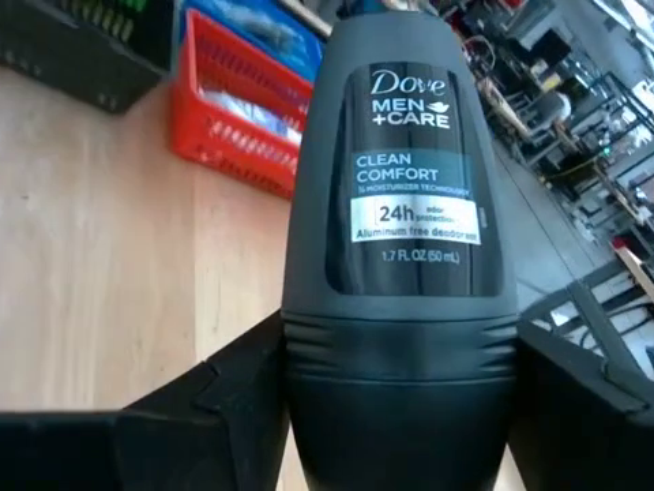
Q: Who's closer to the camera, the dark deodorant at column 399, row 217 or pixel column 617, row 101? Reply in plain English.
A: Depth-wise, of the dark deodorant at column 399, row 217 and pixel column 617, row 101, the nearer is the dark deodorant at column 399, row 217.
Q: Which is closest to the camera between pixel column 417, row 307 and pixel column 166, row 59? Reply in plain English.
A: Of pixel column 417, row 307 and pixel column 166, row 59, the shallower in depth is pixel column 417, row 307.
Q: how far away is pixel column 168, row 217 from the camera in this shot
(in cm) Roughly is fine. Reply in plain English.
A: The distance from the camera to pixel column 168, row 217 is 28 centimeters.
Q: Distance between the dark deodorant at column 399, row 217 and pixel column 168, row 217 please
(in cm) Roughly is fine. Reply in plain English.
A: The vector from the dark deodorant at column 399, row 217 to pixel column 168, row 217 has a length of 23 centimeters.
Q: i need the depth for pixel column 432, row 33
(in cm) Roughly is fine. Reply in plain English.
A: Pixel column 432, row 33 appears at a camera distance of 9 centimeters.
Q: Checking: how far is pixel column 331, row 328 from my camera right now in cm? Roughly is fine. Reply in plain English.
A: Relative to the camera, pixel column 331, row 328 sits at a depth of 8 centimeters.
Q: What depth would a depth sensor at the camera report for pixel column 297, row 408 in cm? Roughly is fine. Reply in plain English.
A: From where the picture was taken, pixel column 297, row 408 is about 8 centimeters away.
